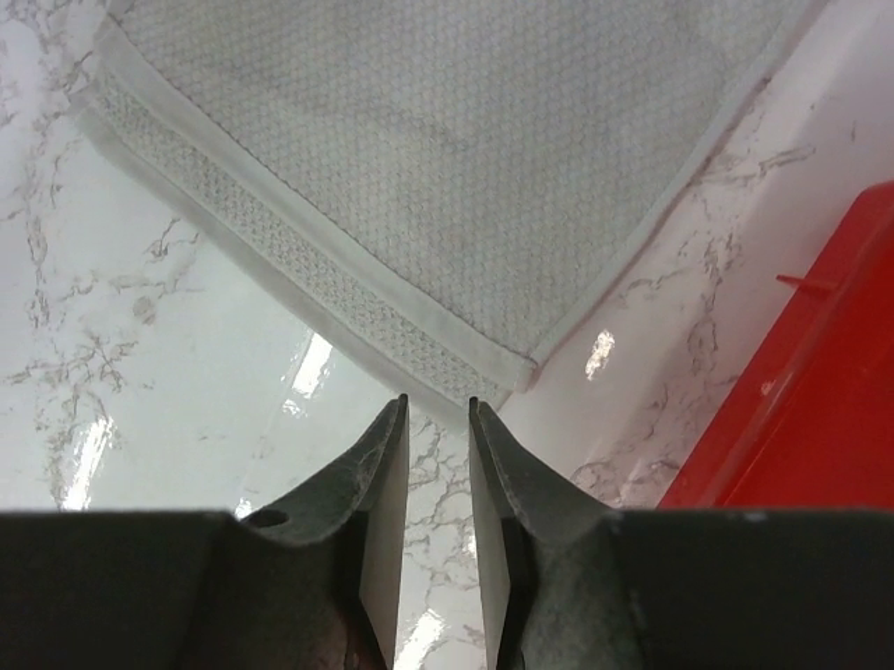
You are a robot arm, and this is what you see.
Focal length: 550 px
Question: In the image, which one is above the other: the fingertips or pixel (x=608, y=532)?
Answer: In the image, the fingertips are above pixel (x=608, y=532).

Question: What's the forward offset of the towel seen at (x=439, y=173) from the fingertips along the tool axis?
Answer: Around 11.4cm to go.

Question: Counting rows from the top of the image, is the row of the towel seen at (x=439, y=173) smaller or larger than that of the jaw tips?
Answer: The row number is smaller for the towel seen at (x=439, y=173).

